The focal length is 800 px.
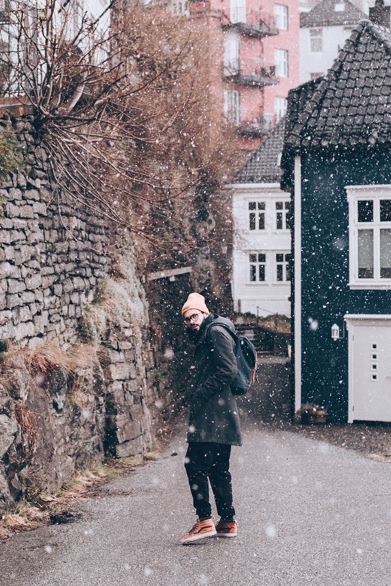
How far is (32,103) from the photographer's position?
34.7ft

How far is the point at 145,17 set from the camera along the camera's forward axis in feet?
72.7

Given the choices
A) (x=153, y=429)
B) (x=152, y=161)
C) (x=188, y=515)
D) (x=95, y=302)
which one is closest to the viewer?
(x=188, y=515)

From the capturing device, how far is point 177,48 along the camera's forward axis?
24409 mm

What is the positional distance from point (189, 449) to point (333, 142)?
39.1 feet

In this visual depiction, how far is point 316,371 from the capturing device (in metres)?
17.3

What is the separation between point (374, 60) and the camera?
1766 cm

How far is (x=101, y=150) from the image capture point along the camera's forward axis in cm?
1265

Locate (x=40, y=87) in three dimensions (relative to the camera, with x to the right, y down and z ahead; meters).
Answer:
(-2.04, -2.70, 10.54)

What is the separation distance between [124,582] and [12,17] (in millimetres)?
8337

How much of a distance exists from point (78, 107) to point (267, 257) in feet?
77.7

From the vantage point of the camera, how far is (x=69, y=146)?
465 inches

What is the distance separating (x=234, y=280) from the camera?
36597mm

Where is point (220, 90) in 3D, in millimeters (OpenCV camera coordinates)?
(978, -8086, 32078)

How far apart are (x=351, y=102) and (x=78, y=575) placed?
45.2 ft

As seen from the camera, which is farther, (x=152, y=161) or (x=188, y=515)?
(x=152, y=161)

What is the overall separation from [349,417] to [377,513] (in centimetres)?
980

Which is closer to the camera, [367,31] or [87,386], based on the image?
[87,386]

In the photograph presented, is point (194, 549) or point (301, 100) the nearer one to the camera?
point (194, 549)

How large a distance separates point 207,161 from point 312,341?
9.76m

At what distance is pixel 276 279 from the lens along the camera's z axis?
36.0 metres

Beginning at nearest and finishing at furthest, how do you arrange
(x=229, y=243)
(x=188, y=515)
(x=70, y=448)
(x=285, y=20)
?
(x=188, y=515) → (x=70, y=448) → (x=229, y=243) → (x=285, y=20)

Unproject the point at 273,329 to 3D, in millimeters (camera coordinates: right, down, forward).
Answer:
(3240, 1510, 33405)
